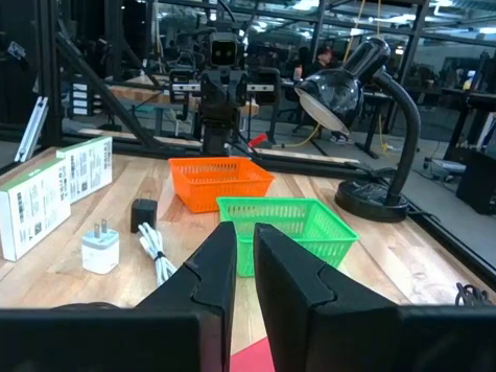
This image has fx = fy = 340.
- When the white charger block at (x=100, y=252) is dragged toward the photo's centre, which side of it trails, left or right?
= left
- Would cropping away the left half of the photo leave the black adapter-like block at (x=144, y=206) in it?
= no
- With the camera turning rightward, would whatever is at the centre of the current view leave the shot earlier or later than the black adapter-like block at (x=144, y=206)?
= later
